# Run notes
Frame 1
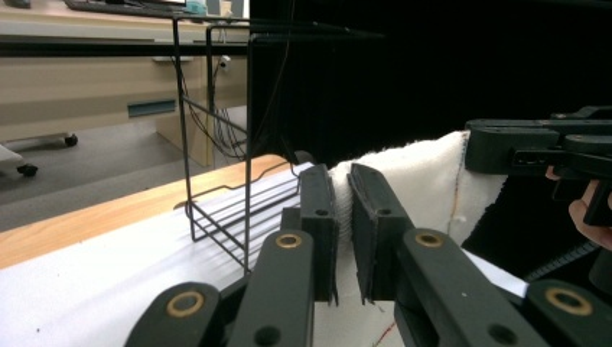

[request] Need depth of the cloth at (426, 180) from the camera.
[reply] The cloth at (426, 180) sits about 15.5 cm away.
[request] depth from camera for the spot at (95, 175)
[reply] Its depth is about 154.9 cm.
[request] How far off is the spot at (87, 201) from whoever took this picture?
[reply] 137.2 cm.
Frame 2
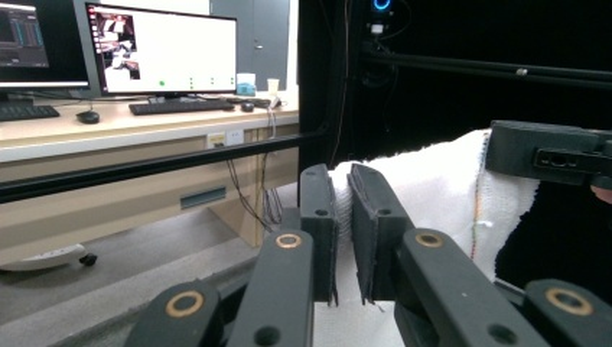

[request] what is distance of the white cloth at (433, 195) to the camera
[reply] Maybe 15.5 cm.
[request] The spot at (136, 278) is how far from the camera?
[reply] Close to 144.9 cm.
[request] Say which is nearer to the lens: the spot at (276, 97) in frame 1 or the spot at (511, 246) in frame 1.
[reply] I'd say the spot at (511, 246) in frame 1.
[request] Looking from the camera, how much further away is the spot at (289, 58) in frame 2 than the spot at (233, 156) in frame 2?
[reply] Estimated 377.6 cm.
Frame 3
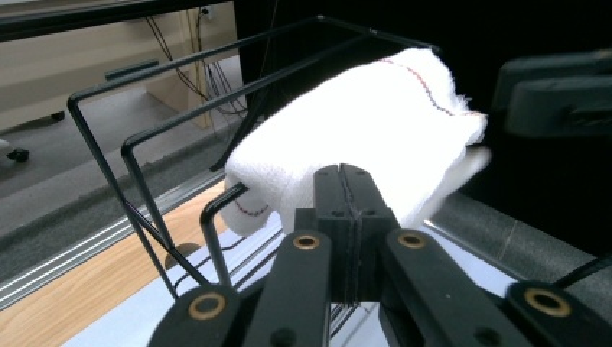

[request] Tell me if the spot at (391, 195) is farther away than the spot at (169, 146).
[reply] no
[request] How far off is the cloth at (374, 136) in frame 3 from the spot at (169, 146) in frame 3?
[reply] Looks like 157.1 cm.
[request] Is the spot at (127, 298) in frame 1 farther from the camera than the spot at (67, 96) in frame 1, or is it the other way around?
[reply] The spot at (67, 96) in frame 1.
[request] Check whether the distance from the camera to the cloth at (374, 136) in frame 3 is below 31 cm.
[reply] yes
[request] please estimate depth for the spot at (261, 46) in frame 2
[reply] Depth: 454.1 cm.
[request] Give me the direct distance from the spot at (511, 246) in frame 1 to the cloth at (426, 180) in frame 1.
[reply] Estimated: 122.9 cm.
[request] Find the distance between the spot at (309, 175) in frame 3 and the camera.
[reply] The depth is 10.1 cm.
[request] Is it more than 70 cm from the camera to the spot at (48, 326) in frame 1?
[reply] no
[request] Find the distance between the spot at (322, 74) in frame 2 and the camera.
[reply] Roughly 125.3 cm.
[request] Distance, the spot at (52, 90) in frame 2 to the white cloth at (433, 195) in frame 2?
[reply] It comes to 159.5 cm.
